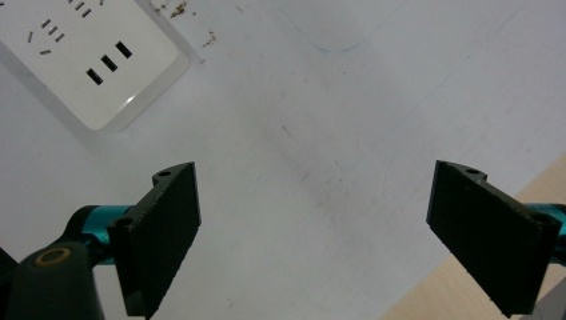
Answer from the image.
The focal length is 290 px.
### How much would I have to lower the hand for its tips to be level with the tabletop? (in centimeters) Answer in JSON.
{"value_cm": 12.7}

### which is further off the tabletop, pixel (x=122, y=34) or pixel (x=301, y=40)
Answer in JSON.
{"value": "pixel (x=122, y=34)"}

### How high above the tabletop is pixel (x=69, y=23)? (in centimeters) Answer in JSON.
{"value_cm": 2.9}

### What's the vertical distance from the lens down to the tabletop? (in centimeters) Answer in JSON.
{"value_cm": 23.9}

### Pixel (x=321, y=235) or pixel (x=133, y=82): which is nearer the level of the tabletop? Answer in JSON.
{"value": "pixel (x=321, y=235)"}

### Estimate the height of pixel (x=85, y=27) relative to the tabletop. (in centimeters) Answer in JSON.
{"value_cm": 2.9}

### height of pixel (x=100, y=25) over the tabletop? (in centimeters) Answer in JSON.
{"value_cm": 2.9}

